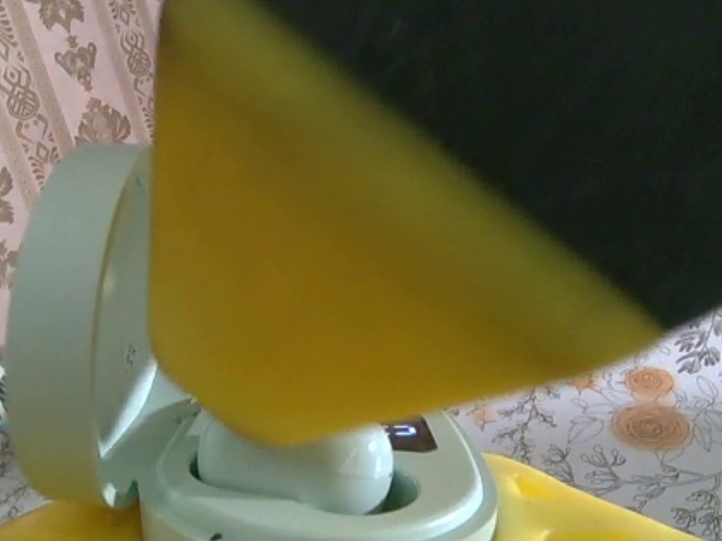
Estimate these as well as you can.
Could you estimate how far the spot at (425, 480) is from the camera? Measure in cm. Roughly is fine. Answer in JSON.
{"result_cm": 8}
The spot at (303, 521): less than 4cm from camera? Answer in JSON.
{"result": false}
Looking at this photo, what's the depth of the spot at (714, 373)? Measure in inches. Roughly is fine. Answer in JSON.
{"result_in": 16}
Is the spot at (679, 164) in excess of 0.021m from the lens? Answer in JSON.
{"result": true}
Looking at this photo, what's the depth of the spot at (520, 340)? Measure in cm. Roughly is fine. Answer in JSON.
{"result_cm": 4}
